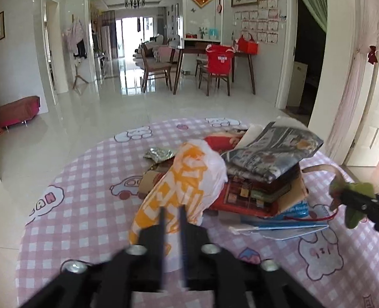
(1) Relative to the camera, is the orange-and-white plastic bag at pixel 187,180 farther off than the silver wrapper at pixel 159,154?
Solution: no
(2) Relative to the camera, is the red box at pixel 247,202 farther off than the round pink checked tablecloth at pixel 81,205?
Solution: no
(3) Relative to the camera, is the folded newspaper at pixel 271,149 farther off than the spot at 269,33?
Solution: no
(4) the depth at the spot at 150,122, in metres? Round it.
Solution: about 2.00 m
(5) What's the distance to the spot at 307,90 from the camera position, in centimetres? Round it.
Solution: about 279 cm
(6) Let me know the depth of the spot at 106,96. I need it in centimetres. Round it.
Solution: about 282 cm
